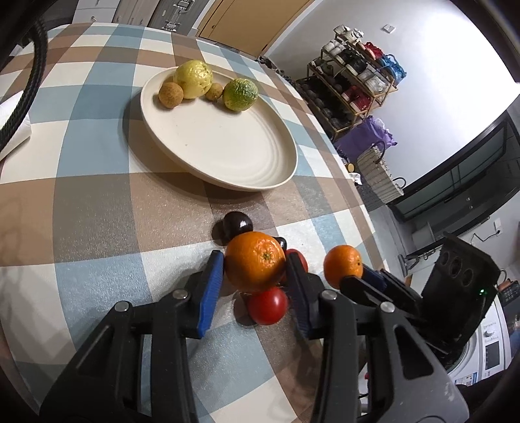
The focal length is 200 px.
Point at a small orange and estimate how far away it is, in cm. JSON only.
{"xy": [255, 257], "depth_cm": 11.7}
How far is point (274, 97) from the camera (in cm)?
37.8
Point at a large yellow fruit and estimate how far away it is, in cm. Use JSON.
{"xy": [194, 75], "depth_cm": 17.5}
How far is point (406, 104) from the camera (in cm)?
112.1
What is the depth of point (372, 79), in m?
1.055
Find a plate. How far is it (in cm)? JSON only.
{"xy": [246, 150], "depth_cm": 22.8}
